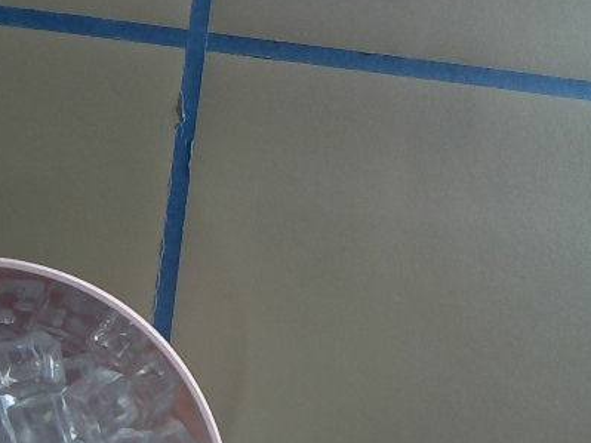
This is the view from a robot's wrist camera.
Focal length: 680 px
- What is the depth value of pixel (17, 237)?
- 0.356 m, roughly.
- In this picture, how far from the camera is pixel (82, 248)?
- Approximately 0.359 m.
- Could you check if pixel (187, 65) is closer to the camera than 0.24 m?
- no
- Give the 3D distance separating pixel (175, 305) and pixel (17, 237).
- The distance is about 0.090 m.
